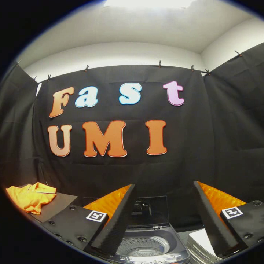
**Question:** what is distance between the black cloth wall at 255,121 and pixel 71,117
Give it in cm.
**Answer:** ~164.1 cm

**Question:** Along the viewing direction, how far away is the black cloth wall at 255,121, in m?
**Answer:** ~0.548 m

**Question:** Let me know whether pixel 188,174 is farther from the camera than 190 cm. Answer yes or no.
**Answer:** no

